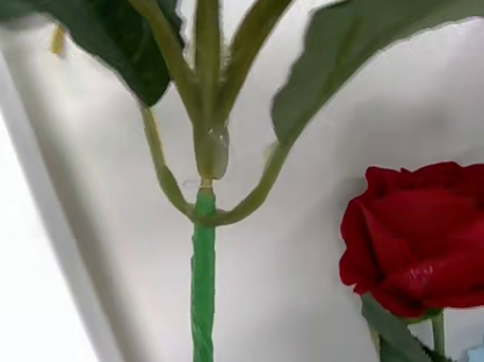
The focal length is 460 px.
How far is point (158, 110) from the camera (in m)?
0.24
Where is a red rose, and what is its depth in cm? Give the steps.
Location: (417, 243)
Opposite edges: (412, 172), (412, 317)
Size in the image = 317 - 172 = 145 px
Real size: about 6.9 cm
Distance = focal length * real size / size in the image = 460 * 6.9 / 145 = 21.9 cm
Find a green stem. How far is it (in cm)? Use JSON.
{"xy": [438, 328], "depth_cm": 26.1}
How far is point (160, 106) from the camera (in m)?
0.24
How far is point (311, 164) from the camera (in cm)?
25.1
